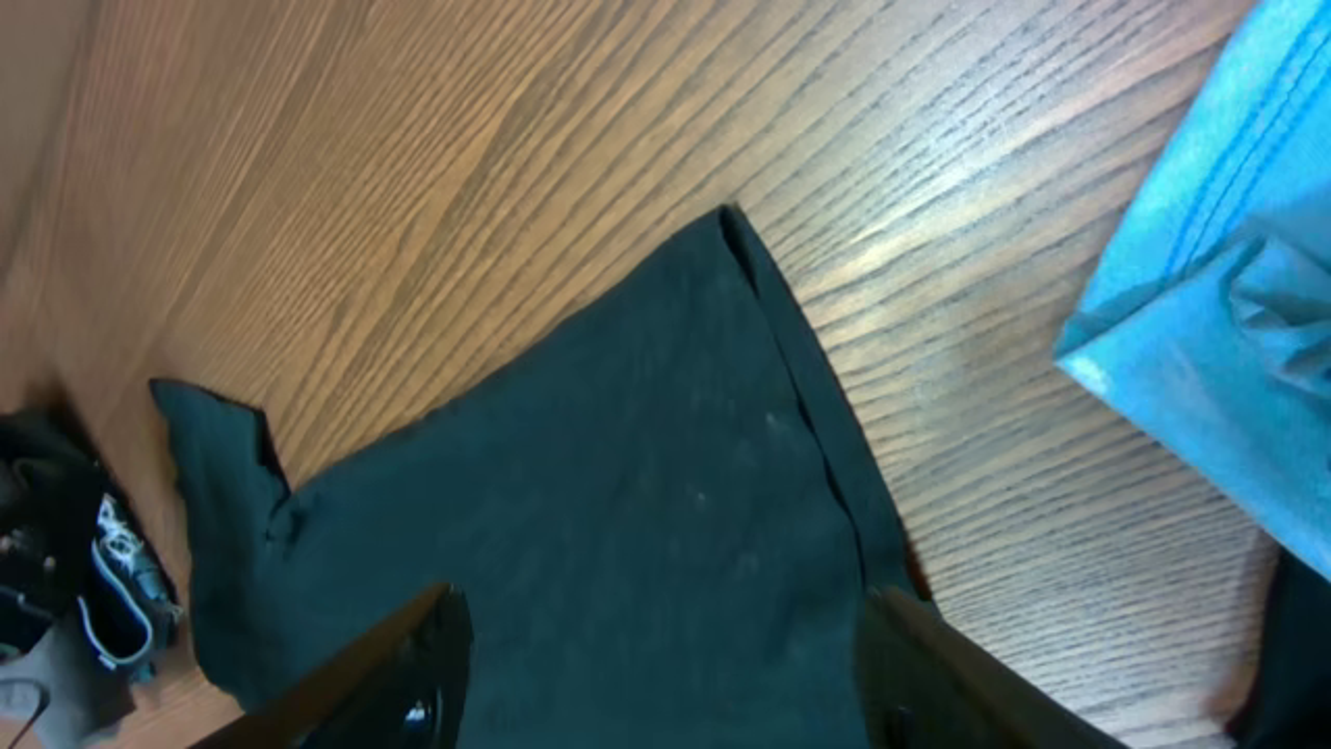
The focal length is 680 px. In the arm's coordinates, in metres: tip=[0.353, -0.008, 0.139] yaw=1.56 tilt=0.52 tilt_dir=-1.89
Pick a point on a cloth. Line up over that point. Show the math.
Cloth: pixel (635, 492)
Going straight down, the gripper lands at: (880, 373)
Error right in the image ~ -0.094 m
Error up in the image ~ -0.065 m
Image right, in the arm's axes = (cos(yaw), sin(yaw)) = (cos(1.56), sin(1.56)) = (0.011, 1.000)
Image up, in the arm's axes = (-sin(yaw), cos(yaw)) = (-1.000, 0.011)
Move = error right * image right + error up * image up = -0.094 * (0.011, 1.000) + (-0.065) * (-1.000, 0.011) = (0.064, -0.095) m
Goal = tip + move = (0.353, -0.008) + (0.064, -0.095) = (0.417, -0.103) m
Length of the move = sqrt(0.064**2 + (-0.095)**2) = 0.115 m
Already lined up (within 0.02 m)? 0.115 >= 0.02, so no
